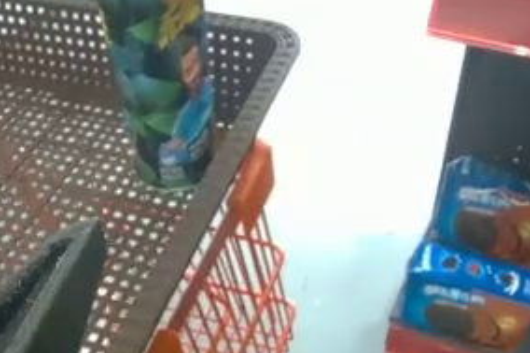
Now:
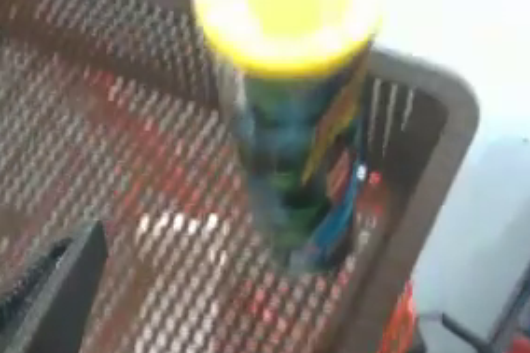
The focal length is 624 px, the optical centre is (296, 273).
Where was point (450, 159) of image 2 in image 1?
[284, 64]
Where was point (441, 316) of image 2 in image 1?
out of view
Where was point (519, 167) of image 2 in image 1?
[385, 249]
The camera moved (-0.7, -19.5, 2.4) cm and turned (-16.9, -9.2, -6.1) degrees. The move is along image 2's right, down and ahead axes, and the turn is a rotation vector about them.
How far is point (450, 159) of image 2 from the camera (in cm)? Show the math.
Match in image 1: (284, 64)
Lens distortion: small
Corrected for the turn = (284, 64) rotated by (16.9, 9.2, 6.1) degrees = (429, -170)
Parallax in y = -170 - 159 = -329 px
Pixels from centre = -170 - 273 = -443 px
Depth = (focal length * move down - pixels from centre * move ahead) / parallax = (624 * (-19.5) - (-443) * 2.4) / (-329) = (-12168 - (-1063.2)) / (-329) = -11104.8 / (-329) = 33.8 cm
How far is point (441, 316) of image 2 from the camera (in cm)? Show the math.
Match in image 1: out of view, so can't triangulate
Depth ~ 111.3 cm
